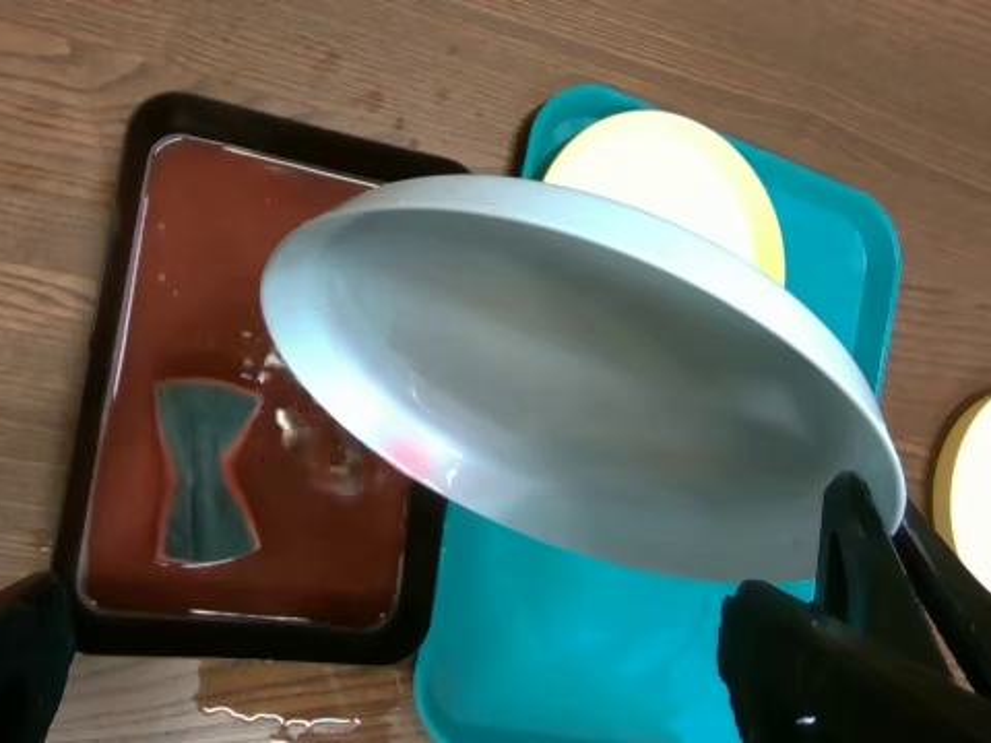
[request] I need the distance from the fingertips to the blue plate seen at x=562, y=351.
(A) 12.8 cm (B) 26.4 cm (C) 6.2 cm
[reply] A
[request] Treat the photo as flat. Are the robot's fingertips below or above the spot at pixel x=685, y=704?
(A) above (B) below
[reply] A
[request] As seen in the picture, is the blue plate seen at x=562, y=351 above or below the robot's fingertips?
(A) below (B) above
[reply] B
